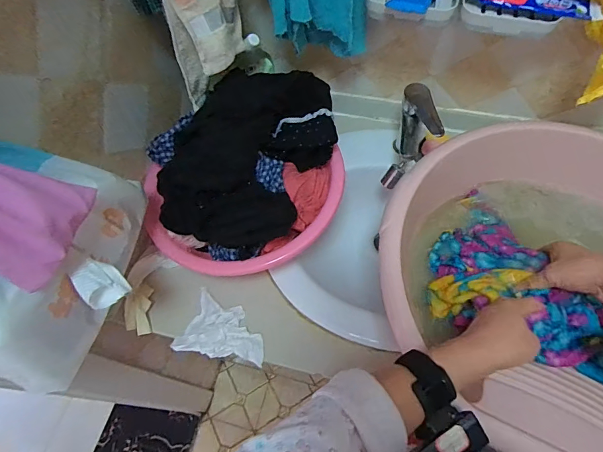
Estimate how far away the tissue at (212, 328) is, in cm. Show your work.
Endpoints: (170, 345), (263, 363)
True span ≈ 15.2 cm
Span in the image = √((263 − 170)² + (363 − 345)²) = 95 px
Focal length ≈ 390 px
Depth = focal length × true span / span in the image = 390 × 15.2 / 95 = 62.4 cm
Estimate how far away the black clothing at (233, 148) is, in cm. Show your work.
Endpoints: (161, 165), (325, 165)
True span ≈ 25.9 cm
Span in the image = 325 − 161 = 164 px
Depth = focal length × true span / span in the image = 390 × 25.9 / 164 = 61.6 cm
